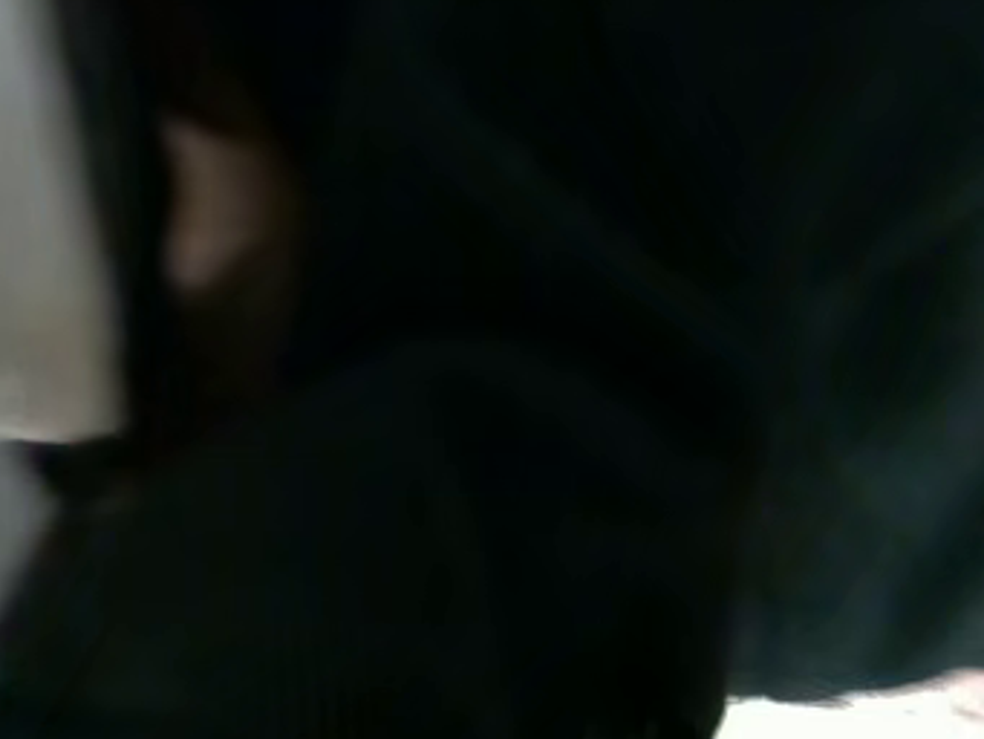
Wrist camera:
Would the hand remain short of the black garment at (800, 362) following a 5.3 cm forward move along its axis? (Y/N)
N
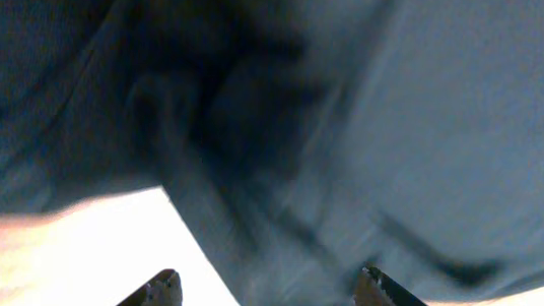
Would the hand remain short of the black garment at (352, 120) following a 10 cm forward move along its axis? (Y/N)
N
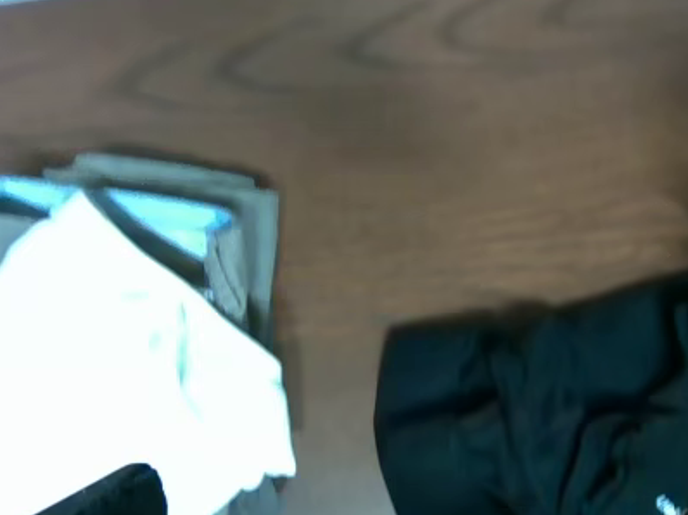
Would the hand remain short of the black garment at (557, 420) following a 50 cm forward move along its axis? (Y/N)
N
